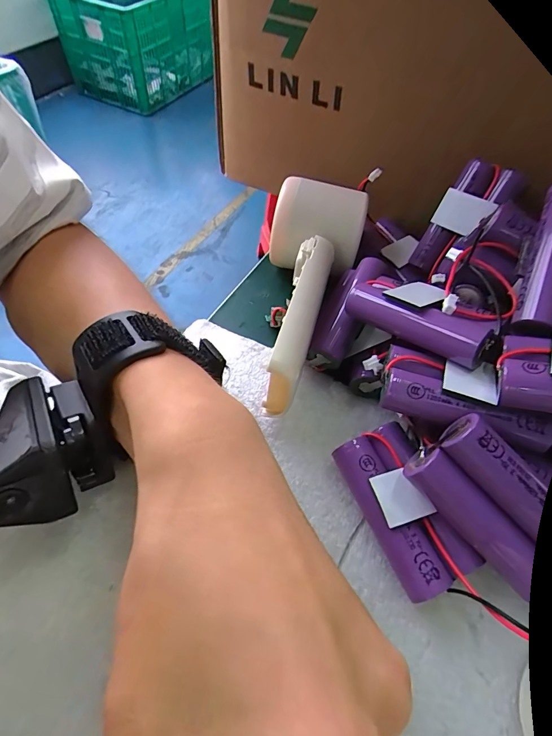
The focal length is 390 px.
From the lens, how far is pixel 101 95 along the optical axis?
187.5cm

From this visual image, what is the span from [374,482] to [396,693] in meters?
0.073

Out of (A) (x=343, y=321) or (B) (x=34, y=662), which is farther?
(A) (x=343, y=321)

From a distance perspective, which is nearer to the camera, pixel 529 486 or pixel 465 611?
pixel 529 486

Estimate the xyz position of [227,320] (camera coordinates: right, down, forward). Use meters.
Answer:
(-0.031, -0.031, 0.251)

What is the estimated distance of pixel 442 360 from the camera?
0.562 ft

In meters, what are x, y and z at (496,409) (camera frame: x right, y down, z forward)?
(0.086, 0.016, 0.152)

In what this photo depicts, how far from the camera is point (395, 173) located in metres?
0.378

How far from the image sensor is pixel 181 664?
92 mm

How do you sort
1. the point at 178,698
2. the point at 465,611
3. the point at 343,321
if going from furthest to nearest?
the point at 343,321, the point at 465,611, the point at 178,698

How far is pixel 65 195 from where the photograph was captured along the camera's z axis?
223 mm

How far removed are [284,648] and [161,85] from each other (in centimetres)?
233.4

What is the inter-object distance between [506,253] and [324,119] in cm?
15.5

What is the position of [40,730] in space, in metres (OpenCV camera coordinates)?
(-0.080, 0.122, 0.131)

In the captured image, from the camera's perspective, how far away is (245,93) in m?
0.270

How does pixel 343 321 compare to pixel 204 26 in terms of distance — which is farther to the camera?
pixel 204 26

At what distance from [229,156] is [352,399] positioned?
234 mm

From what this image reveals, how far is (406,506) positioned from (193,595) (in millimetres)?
96

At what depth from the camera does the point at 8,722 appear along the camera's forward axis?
13.2cm

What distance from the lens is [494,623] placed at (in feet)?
0.509

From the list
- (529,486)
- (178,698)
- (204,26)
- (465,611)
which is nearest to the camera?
(178,698)

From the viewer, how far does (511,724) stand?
0.138 metres

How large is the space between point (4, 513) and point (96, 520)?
42 mm
